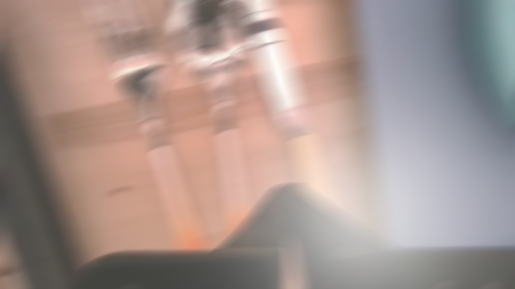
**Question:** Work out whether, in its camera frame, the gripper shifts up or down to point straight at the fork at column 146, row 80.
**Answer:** up

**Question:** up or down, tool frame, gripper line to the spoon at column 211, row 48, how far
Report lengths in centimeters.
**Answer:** up 5.8

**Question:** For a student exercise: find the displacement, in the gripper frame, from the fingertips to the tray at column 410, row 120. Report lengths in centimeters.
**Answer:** right 9.1, up 1.3, forward 7.3

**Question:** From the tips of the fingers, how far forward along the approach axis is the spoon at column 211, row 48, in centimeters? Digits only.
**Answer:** 7.0

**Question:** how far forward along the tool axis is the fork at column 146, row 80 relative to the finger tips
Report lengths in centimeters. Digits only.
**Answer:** 6.4

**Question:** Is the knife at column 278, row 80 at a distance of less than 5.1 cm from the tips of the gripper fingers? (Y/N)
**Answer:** N

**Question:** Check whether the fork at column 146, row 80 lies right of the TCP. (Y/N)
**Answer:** N

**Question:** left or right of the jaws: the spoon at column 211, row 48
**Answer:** left

